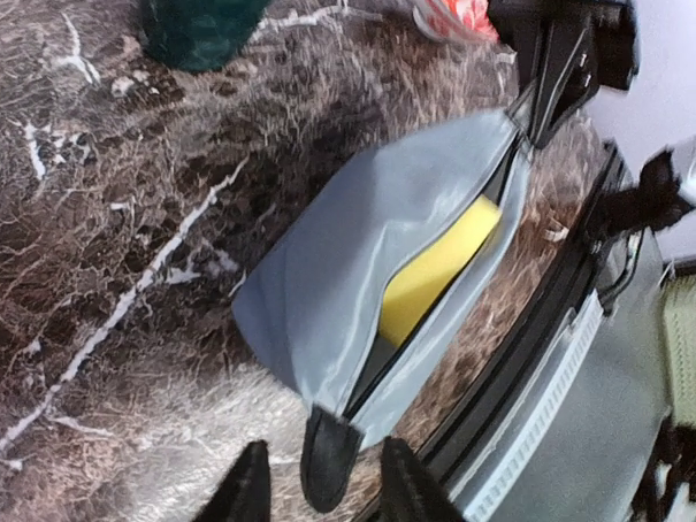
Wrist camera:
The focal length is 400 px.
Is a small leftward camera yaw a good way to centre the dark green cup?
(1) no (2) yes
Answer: (2) yes
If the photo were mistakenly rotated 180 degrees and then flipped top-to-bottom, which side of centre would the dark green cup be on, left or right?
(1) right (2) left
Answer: (1) right
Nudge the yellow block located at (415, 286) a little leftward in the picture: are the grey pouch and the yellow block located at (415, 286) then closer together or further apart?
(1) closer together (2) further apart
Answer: (1) closer together
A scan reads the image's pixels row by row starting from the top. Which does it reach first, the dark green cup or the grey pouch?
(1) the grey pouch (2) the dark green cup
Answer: (2) the dark green cup
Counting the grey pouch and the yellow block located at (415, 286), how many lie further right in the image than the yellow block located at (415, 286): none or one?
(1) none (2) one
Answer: (1) none
